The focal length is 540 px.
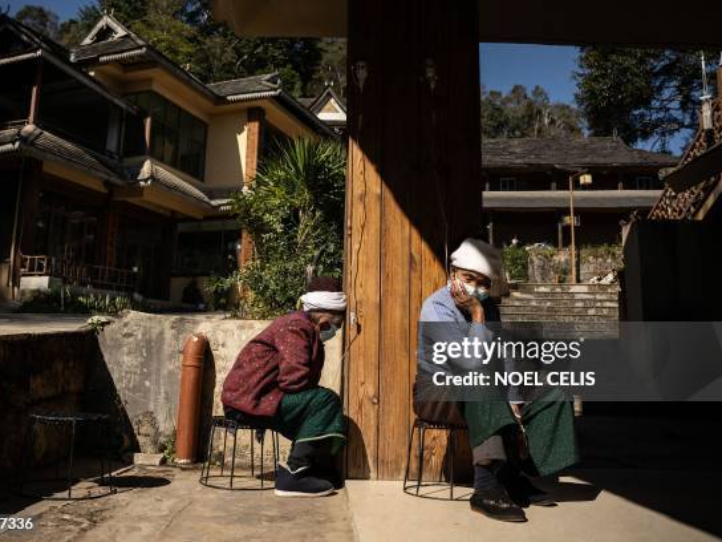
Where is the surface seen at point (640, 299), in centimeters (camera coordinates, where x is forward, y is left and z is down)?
(733, -372, 38)

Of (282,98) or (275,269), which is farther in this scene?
(282,98)

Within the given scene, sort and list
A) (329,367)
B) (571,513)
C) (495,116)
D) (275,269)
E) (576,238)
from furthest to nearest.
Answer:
(495,116) > (576,238) > (275,269) > (329,367) > (571,513)

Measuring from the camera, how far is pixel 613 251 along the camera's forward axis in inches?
913

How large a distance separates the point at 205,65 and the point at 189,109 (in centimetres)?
1397

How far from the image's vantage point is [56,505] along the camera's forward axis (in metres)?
2.60

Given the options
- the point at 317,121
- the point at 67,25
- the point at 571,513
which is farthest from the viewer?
the point at 67,25

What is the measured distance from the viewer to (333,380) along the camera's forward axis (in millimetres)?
3334

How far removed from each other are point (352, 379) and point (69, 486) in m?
1.60

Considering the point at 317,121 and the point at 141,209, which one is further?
the point at 317,121

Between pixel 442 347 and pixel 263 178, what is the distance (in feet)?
14.4

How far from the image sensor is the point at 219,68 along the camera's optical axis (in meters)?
28.8

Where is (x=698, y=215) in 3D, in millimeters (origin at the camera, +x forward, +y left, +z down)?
(9258, -5661, -924)

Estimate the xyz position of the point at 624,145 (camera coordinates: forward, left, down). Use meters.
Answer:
(28.47, -13.64, -6.50)

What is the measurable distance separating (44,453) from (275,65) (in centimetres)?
2953

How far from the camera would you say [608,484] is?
10.2 ft

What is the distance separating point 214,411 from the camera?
11.8 feet

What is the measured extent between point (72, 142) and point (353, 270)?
13.0 metres

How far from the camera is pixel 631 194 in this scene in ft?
83.7

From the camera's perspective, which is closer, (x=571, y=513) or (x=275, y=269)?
(x=571, y=513)

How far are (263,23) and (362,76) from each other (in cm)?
157

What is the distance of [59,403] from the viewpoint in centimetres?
349

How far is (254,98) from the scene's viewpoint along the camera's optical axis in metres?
16.5
